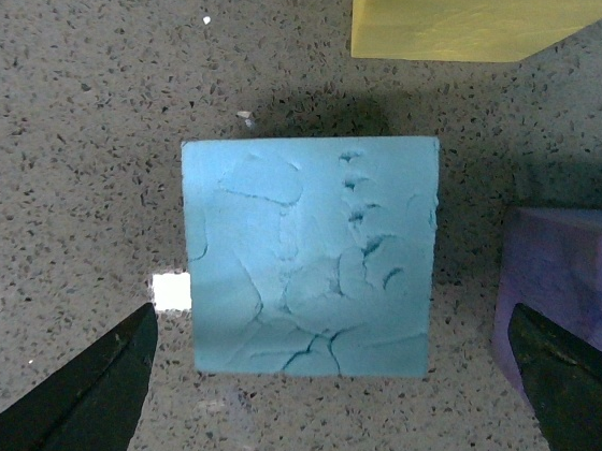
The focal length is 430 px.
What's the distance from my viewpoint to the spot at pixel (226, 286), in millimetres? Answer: 101 millimetres or so.
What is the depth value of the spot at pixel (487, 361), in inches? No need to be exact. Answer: 6 inches, roughly.
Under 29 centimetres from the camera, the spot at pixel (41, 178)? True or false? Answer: true
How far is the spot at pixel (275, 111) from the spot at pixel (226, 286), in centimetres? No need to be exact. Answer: approx 7 centimetres
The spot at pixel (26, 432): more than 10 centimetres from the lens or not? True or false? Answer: false
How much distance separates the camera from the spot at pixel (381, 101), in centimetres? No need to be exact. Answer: I'd estimate 15 centimetres.
